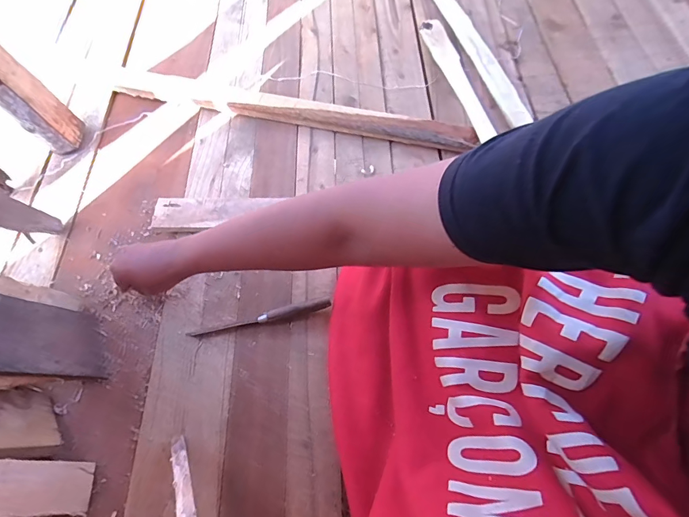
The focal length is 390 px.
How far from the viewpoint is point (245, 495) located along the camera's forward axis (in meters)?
0.481

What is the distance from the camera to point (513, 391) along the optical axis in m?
0.419

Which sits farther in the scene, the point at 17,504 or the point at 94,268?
the point at 94,268

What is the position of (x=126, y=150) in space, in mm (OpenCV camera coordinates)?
(-434, -215, 758)

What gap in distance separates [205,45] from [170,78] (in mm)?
156

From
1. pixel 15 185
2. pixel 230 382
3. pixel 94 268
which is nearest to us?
pixel 230 382

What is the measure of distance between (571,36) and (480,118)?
1.184 ft

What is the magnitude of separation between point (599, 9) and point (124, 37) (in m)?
1.045

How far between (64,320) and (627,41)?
3.804 feet

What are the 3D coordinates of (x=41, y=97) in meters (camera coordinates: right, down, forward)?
(-0.543, -0.288, 0.672)

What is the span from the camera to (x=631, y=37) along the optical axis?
2.859ft

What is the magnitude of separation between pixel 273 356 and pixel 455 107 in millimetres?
572

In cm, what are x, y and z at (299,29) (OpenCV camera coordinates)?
(-10.7, -52.6, 90.3)

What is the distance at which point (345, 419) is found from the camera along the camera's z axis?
50.6 centimetres

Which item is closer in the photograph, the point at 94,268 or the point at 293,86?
the point at 94,268

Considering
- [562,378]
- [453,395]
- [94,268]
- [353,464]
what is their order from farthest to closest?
[94,268]
[353,464]
[453,395]
[562,378]

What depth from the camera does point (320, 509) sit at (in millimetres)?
469

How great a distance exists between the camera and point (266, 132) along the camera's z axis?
2.486ft

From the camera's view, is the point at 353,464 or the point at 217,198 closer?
the point at 353,464

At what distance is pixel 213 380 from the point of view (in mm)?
551

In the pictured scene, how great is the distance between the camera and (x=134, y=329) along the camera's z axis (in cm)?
58.4

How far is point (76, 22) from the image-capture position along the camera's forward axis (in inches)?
37.43
